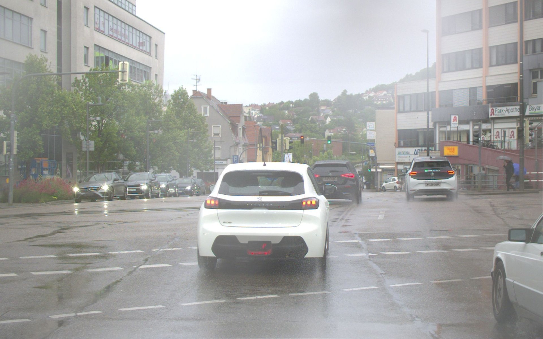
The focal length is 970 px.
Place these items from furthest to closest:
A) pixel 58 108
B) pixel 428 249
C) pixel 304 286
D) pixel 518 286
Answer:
pixel 58 108 > pixel 428 249 > pixel 304 286 > pixel 518 286

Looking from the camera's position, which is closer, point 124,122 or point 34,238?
point 34,238

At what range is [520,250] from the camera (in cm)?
853

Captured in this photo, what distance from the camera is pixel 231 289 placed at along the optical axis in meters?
11.6

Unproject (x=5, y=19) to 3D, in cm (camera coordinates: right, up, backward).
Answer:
(-1789, 985, -6564)

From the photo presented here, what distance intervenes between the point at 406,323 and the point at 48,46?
68.5 metres

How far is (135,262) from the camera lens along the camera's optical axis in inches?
549

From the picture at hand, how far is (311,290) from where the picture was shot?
11.4 meters

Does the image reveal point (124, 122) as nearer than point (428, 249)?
No

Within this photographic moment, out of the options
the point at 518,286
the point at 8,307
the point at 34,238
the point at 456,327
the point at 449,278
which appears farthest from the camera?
the point at 34,238

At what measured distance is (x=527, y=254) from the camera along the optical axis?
8.20 m

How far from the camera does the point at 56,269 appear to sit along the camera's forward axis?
1332 centimetres

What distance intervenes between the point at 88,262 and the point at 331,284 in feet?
12.5

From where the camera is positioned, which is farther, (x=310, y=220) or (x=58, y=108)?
(x=58, y=108)

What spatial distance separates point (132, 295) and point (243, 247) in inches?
61.9

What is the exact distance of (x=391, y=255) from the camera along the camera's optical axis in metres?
15.2

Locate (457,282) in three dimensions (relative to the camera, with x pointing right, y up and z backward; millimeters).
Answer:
(2367, -1455, -12235)

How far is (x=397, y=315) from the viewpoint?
31.2ft

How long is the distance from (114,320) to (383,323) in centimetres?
254

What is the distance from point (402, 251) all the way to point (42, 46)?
61163mm

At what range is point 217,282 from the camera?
11649 mm

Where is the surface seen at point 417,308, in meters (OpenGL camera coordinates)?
(1.51, -1.46, -9.92)

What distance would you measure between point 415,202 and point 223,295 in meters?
20.0
